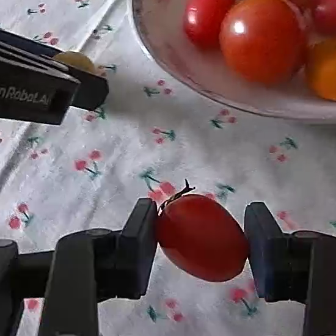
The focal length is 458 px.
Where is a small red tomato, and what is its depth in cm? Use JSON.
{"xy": [203, 237], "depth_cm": 13.0}
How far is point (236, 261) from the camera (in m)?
0.130
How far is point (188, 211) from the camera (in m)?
0.133
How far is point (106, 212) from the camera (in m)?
0.205
